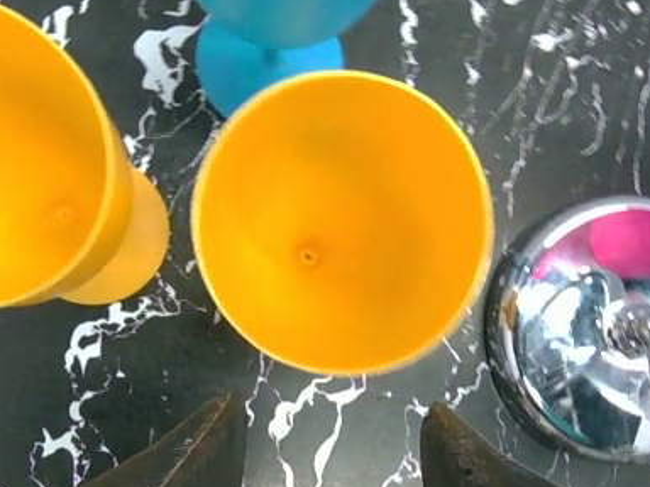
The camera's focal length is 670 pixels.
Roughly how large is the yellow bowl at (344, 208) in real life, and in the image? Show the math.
Real span ≈ 8.3 cm
Opposite edges: (341, 71), (341, 374)
Span in the image = 374 - 71 = 303 px
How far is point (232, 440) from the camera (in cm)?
13.6
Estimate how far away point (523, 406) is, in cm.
35.0
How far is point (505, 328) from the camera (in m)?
0.345
